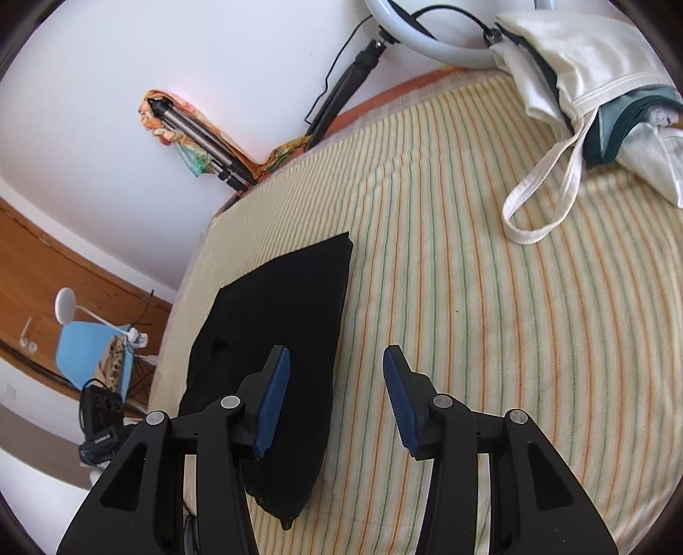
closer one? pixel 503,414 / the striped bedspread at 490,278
Pixel 503,414

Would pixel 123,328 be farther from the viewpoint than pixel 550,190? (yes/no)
Yes

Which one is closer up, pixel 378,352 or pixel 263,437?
Pixel 263,437

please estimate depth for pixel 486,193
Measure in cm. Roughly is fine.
15 centimetres

